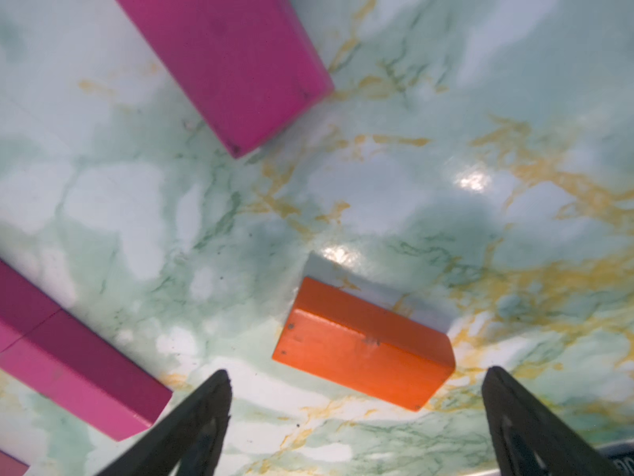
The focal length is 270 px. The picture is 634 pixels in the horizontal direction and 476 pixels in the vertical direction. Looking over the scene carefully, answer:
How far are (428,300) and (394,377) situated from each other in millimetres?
29

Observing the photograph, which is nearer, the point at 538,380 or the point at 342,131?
the point at 342,131

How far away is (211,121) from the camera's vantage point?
66 mm

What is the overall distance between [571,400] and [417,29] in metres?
0.152

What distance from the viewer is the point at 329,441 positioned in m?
0.146

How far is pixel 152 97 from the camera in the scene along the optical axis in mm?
81

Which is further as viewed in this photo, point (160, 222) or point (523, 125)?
point (160, 222)

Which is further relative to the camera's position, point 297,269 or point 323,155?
point 297,269

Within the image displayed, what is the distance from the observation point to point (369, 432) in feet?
0.451

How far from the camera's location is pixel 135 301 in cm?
11.9

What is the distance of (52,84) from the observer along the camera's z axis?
0.277 feet

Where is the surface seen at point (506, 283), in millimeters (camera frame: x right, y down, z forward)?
(67, 15, 86)

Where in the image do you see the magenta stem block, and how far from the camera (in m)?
(235, 65), 0.060 m

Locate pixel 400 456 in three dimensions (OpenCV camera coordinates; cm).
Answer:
(4.7, 11.2, 14.3)

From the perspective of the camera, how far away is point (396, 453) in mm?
142

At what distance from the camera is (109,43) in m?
0.077

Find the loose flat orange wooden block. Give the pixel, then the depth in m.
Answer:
(366,342), 0.089 m

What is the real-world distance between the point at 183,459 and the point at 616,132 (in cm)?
14.9

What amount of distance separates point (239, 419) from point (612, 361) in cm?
17.3
